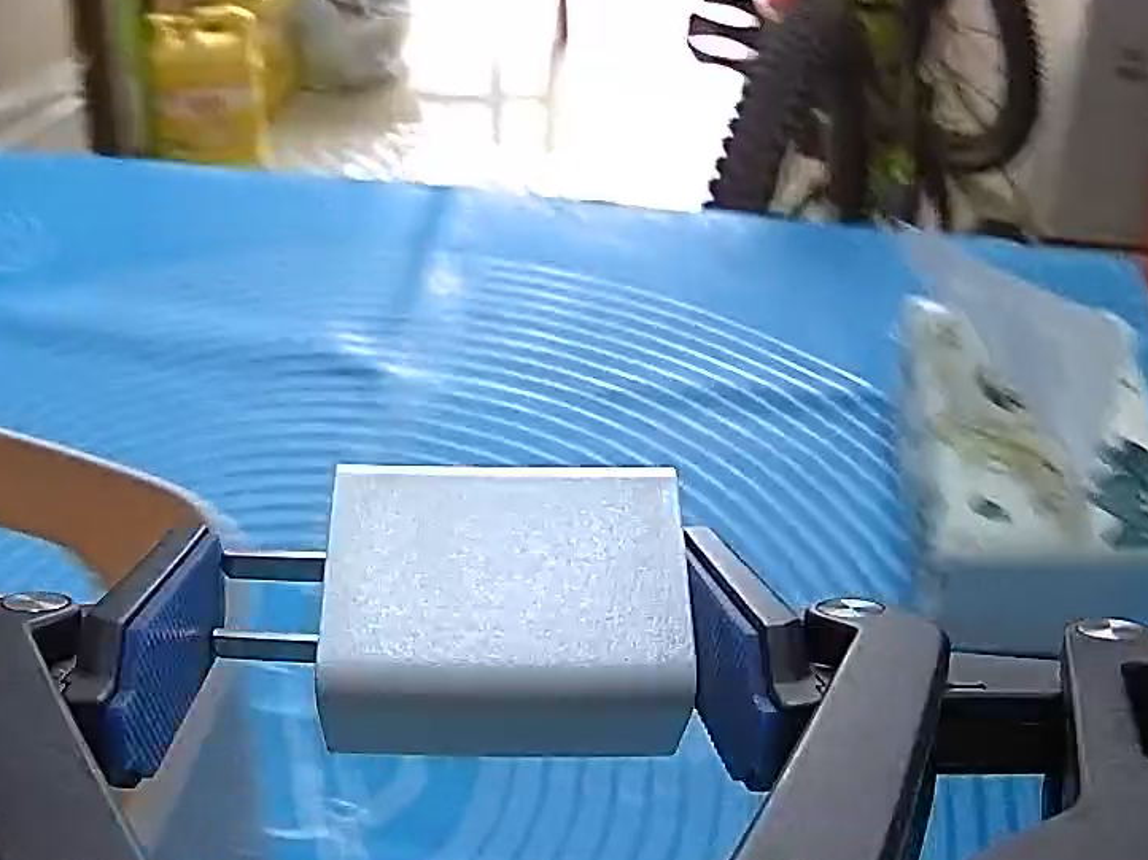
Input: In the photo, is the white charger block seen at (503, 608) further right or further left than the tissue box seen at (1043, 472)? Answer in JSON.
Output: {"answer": "left"}
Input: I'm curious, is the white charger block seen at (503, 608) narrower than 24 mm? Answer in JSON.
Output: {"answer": false}
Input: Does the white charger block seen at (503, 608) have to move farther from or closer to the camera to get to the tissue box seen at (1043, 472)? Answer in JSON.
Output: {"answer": "farther"}
